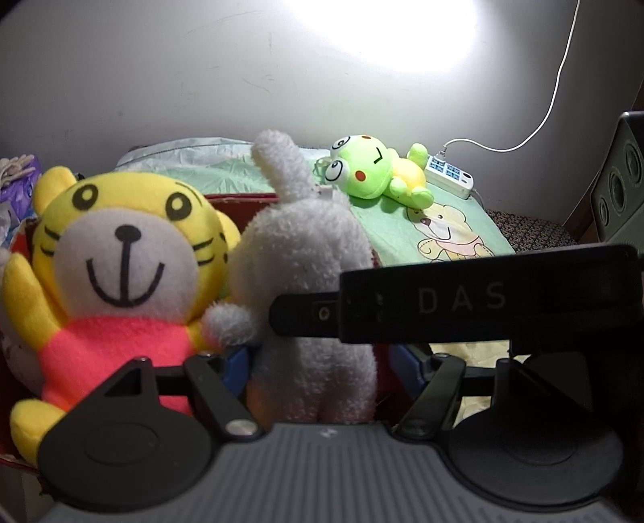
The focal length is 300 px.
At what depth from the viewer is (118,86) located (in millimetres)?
384

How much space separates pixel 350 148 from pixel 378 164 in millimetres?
55

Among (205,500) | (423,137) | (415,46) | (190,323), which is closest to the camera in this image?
(205,500)

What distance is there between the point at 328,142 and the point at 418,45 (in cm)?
30.5

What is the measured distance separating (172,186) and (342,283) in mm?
123

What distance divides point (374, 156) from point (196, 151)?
32.1 cm

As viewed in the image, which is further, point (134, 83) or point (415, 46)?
point (415, 46)

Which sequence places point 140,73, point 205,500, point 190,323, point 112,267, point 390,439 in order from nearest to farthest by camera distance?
point 205,500 < point 390,439 < point 112,267 < point 190,323 < point 140,73

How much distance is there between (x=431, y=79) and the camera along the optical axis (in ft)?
1.824

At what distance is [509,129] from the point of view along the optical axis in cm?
69.7

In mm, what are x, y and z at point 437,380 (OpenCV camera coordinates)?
(34, 36, 86)

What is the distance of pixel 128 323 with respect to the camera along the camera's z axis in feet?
0.355

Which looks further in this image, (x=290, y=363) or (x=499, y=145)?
(x=499, y=145)

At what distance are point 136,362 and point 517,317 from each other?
115mm

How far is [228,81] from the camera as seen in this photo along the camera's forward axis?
46.6 cm

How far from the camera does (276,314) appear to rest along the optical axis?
0.416ft

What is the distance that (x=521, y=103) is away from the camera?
63.2cm

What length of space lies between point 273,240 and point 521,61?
2.784 feet

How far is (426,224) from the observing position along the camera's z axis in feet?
1.673

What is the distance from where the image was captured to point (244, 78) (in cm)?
47.0

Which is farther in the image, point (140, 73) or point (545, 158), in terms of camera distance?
point (545, 158)

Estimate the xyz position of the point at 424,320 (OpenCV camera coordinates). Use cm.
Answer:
(2.1, 1.2, 6.5)

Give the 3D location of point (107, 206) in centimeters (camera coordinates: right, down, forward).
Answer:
(-10.7, -2.9, 11.1)
